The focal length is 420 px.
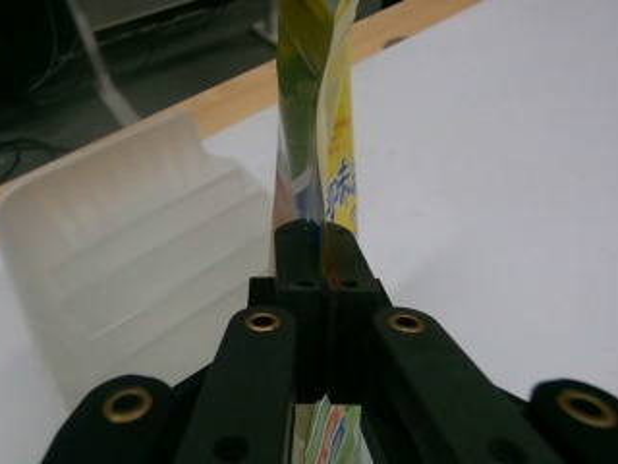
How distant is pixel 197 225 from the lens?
0.870 ft

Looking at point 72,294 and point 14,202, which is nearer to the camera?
point 14,202

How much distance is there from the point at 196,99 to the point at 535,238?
34.8 cm

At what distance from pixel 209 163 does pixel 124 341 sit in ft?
0.413

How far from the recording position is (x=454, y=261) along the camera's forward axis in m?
0.295

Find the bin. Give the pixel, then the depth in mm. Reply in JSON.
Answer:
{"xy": [120, 261], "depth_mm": 252}

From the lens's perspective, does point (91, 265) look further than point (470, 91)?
No

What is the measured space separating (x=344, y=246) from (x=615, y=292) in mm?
262

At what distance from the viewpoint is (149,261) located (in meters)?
0.257

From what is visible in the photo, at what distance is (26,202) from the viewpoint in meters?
0.213

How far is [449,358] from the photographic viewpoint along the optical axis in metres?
0.065

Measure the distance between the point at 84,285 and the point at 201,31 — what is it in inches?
74.64

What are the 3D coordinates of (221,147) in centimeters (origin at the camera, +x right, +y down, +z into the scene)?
(-7.9, -7.5, 36.8)

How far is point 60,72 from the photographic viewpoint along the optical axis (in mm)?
1647

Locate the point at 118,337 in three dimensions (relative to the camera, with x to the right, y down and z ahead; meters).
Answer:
(-0.113, 0.062, 0.238)

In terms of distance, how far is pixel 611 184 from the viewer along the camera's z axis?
13.47 inches

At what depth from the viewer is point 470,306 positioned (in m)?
0.274

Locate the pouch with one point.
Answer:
[313, 124]

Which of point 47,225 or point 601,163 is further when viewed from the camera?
point 601,163
